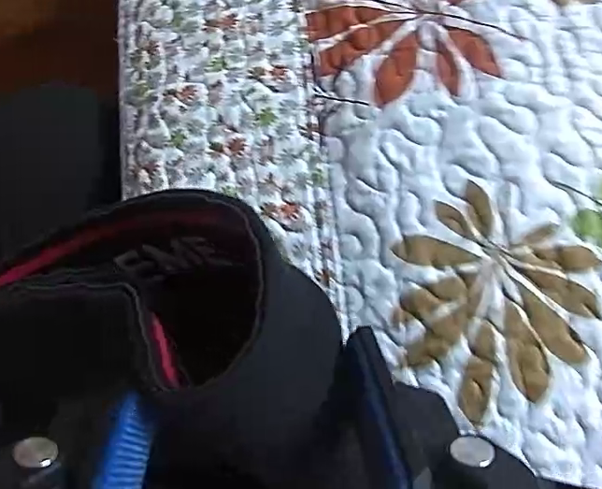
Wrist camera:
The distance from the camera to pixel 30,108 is 47.0 cm.
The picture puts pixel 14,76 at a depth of 114.8 cm.
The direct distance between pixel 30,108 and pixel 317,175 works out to 28.1 cm.
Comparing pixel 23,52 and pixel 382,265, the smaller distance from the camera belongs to pixel 382,265.
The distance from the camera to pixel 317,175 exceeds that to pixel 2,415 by 23.9 cm.
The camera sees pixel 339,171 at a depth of 38.0 cm.
